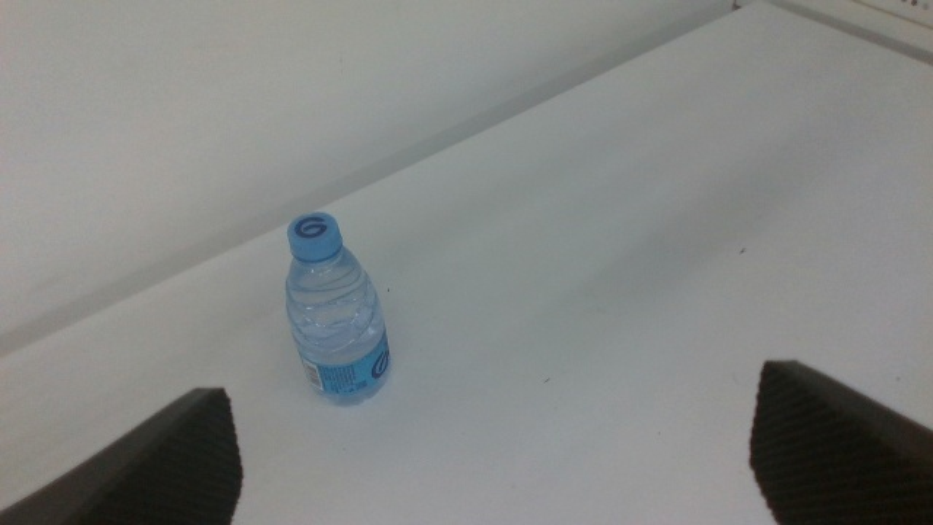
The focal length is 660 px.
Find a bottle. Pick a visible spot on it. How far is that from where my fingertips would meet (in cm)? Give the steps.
Where the fingertips would meet: at (494, 424), depth ≈ 11.9 cm
Bottle: at (337, 312), depth ≈ 42.8 cm
Forward = object depth - fingertip depth = 42.8 - 11.9 = 30.9 cm
Right of the fingertips ≈ -9.2 cm
Down from the fingertips ≈ 0.2 cm
Total distance = √(forward² + right² + down²) = √(30.9² + (-9.2)² + 0.2²) = 32.2 cm
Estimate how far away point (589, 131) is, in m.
0.700
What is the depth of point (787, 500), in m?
0.107
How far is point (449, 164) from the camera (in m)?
0.675
